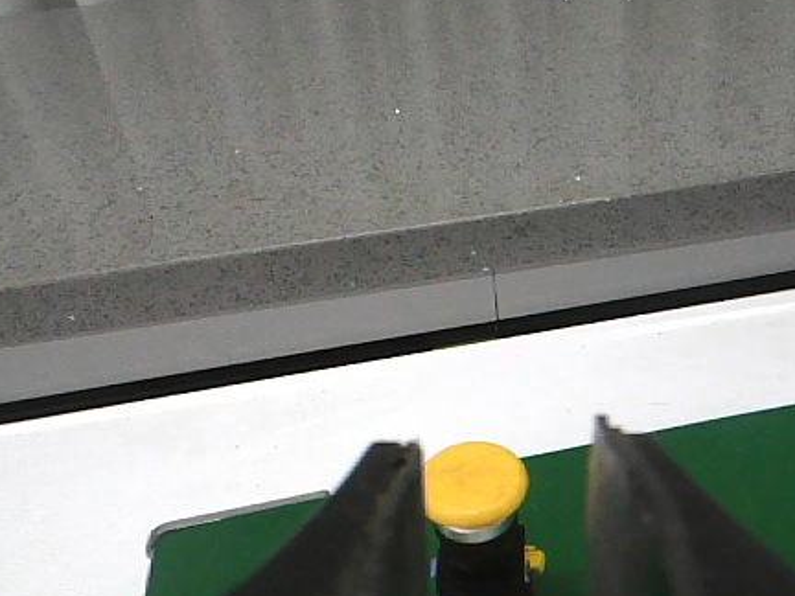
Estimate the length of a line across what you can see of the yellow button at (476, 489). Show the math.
Actual size: about 2.9 cm
Endpoints: (476, 442), (476, 527)
Apparent size = 527 - 442 = 85 px
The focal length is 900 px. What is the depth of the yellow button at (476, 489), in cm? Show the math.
Depth = focal length * actual size / apparent size = 900 * 2.9 / 85 = 30.7 cm
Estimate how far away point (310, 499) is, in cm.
40.4
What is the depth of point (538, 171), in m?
0.597
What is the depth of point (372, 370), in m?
0.591
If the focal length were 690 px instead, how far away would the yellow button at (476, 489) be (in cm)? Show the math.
Depth = focal length * actual size / apparent size = 690 * 2.9 / 85 = 23.5 cm
